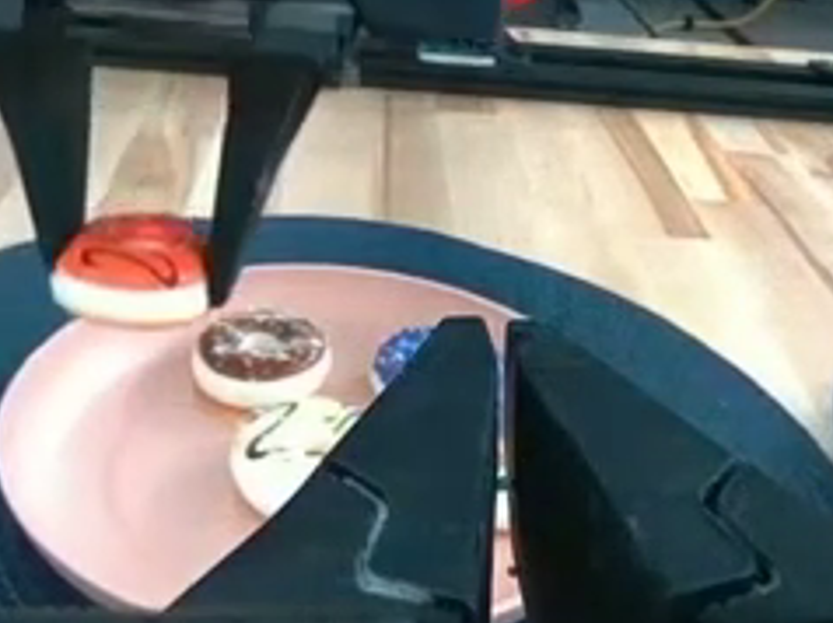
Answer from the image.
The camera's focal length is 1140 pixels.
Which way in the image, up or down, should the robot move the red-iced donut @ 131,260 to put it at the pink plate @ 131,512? down
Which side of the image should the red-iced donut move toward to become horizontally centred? right
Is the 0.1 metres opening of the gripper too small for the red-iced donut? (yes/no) no
